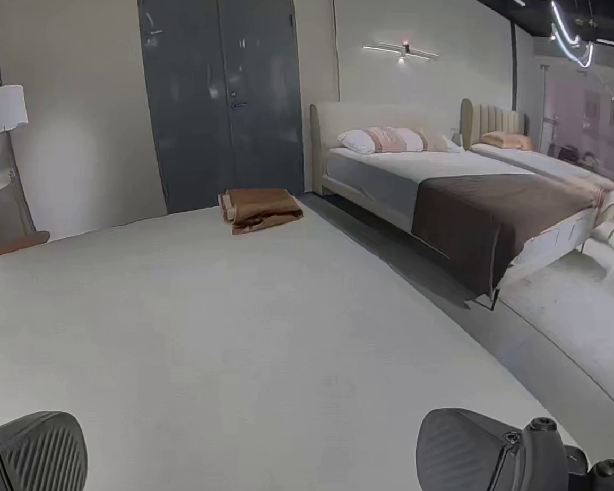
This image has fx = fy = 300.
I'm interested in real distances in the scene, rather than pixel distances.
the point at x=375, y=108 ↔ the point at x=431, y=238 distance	1.87 m
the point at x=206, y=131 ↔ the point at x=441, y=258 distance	2.24 m
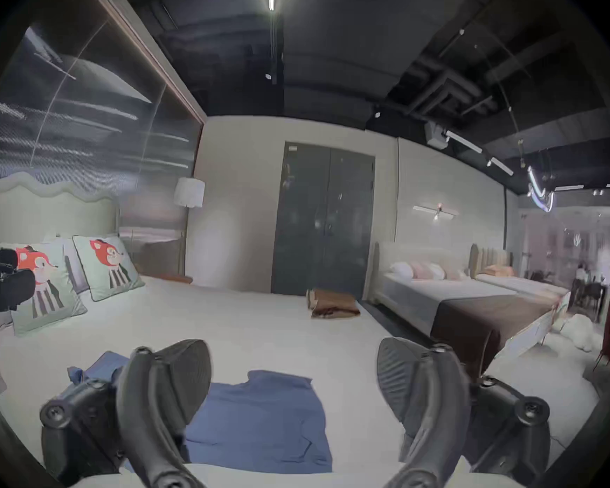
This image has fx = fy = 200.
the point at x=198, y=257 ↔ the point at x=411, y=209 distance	3.51 m
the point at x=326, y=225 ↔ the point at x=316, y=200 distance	0.40 m
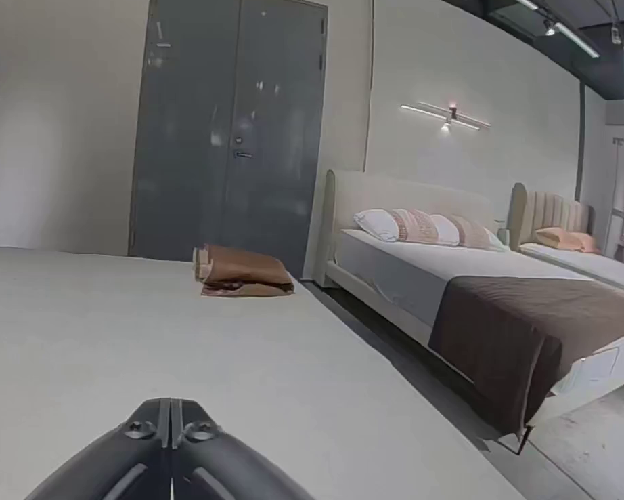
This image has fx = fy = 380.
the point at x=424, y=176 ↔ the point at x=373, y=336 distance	1.86 m
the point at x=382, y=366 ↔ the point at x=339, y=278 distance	2.14 m
